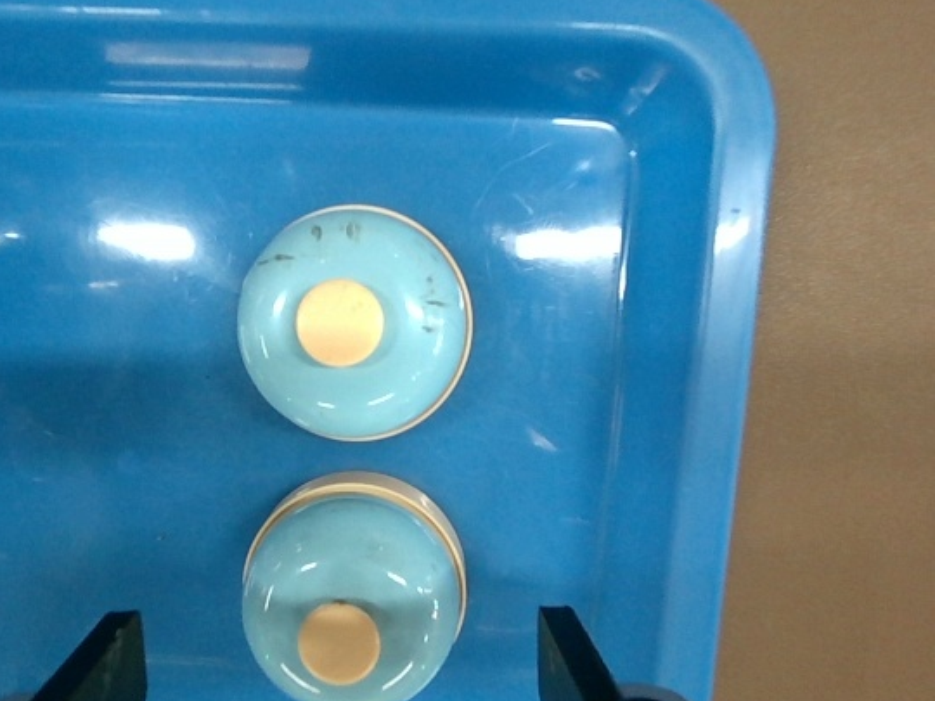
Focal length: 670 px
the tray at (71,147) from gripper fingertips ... 0.154 meters
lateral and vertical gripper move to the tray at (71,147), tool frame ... left 0.081 meters / up 0.122 meters
